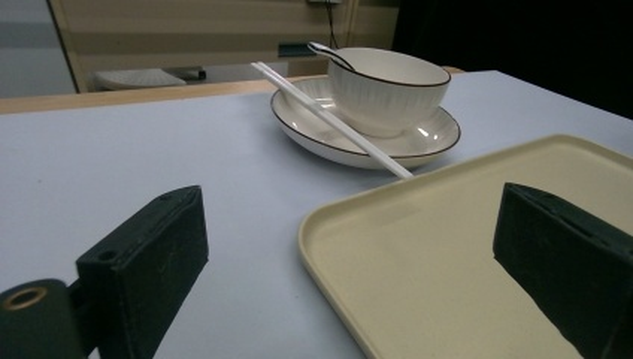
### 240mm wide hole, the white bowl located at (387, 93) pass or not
yes

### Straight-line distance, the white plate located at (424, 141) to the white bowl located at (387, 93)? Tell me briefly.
About 80mm apart.

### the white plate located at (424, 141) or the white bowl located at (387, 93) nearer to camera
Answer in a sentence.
The white bowl is the nearer one.

